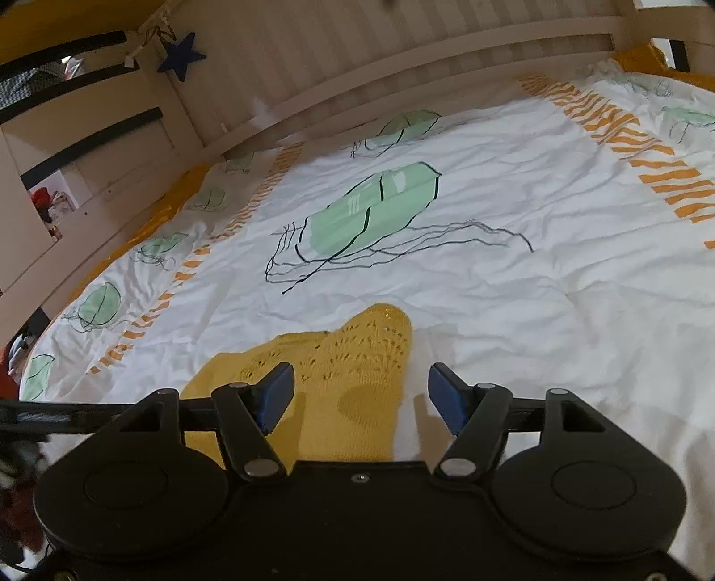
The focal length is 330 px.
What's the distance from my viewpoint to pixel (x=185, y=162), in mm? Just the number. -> 1172
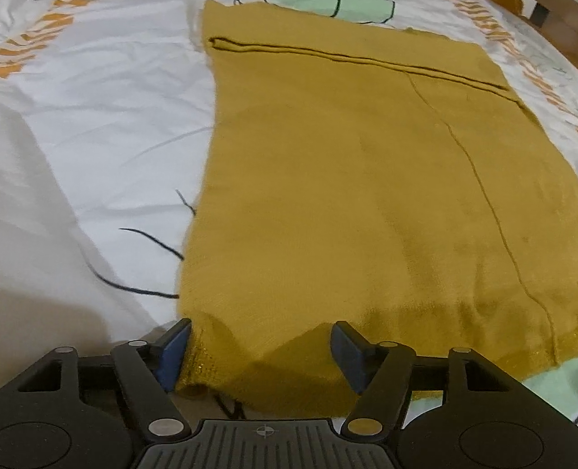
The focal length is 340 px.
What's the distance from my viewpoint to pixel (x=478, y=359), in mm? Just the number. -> 86
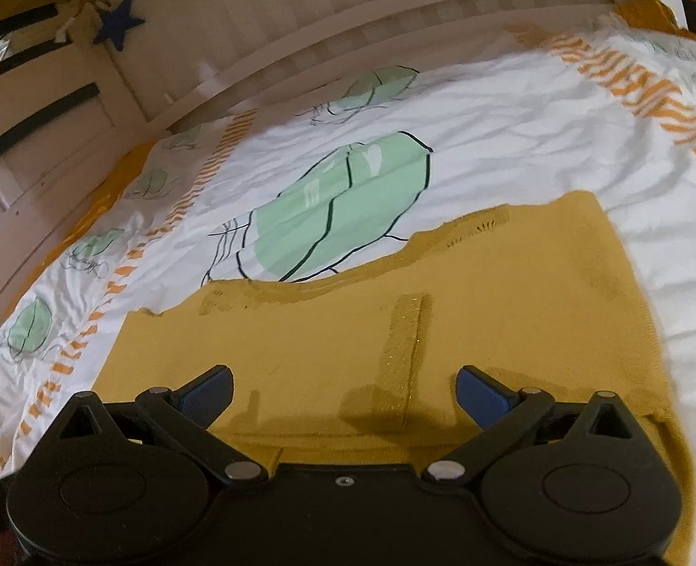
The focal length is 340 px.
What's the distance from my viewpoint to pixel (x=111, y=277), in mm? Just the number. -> 513
